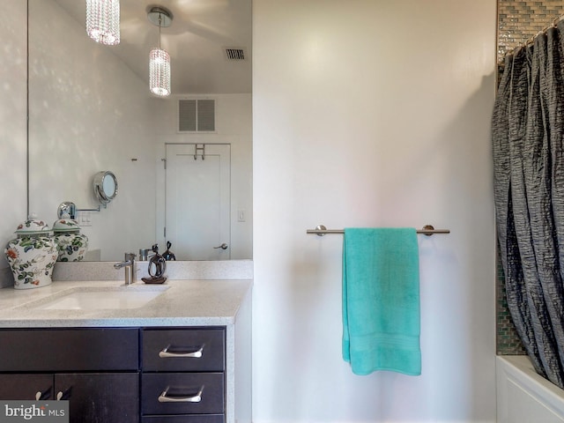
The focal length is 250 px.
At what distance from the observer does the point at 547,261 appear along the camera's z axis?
1041mm

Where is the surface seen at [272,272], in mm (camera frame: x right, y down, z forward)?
(-50, 328, 1350)

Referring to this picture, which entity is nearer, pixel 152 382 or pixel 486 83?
pixel 152 382

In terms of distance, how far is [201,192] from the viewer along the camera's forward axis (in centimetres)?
139

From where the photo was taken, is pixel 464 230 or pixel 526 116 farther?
pixel 464 230

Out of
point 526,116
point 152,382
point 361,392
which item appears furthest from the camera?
point 361,392

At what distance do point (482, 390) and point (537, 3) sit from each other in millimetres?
2013

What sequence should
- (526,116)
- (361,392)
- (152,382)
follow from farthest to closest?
(361,392) → (526,116) → (152,382)

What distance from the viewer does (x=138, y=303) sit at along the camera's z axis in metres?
1.15

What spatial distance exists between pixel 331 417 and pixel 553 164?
1.55 meters

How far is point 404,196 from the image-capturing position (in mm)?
1324

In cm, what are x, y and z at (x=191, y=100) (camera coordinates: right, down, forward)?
(-50, -62, 141)

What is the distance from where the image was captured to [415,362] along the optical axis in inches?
45.9

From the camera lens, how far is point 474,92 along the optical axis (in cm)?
131

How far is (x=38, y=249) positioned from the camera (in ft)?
3.95

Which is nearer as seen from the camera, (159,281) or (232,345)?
(232,345)

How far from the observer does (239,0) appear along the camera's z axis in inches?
52.2

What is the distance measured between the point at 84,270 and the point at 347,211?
1.45m

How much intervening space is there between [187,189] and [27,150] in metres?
0.86

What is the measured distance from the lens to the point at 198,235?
1.39 meters

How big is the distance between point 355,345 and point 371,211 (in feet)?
2.16

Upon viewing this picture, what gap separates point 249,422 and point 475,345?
4.00 ft

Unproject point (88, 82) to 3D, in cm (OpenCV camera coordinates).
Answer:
(-109, -72, 141)
